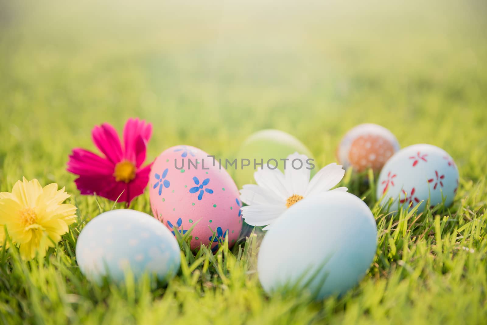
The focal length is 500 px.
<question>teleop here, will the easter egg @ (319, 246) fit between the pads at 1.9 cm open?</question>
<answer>No.</answer>
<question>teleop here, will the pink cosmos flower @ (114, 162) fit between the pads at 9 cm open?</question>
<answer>Yes.</answer>
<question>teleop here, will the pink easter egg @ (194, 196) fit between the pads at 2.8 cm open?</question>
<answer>No.</answer>
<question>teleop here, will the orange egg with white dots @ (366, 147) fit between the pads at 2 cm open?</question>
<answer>No.</answer>
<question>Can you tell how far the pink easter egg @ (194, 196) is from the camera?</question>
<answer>23.3 cm.</answer>
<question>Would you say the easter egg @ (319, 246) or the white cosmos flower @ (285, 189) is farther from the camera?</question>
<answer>The white cosmos flower.</answer>
